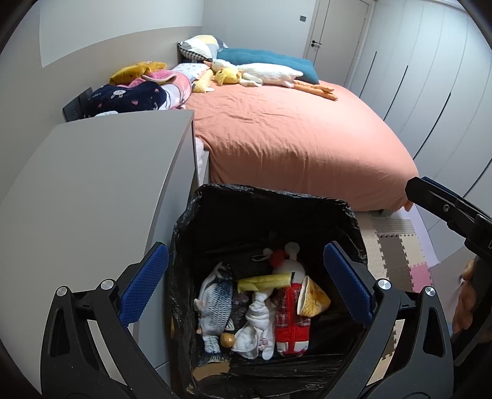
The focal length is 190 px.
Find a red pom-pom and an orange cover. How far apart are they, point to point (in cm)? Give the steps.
Red pom-pom: at (279, 255), depth: about 46.7 cm
Orange cover: at (275, 137), depth: about 88.1 cm
Gap in the image plane: about 43.6 cm
Depth gap = 88.1 - 46.7 = 41.4 cm
Distance = sqrt(gap in the image plane^2 + depth gap^2) = sqrt(43.6^2 + 41.4^2) = 60.1 cm
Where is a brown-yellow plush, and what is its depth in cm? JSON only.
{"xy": [127, 74], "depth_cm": 54.7}
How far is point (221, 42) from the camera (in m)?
1.590
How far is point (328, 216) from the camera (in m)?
0.379
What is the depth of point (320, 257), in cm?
41.8
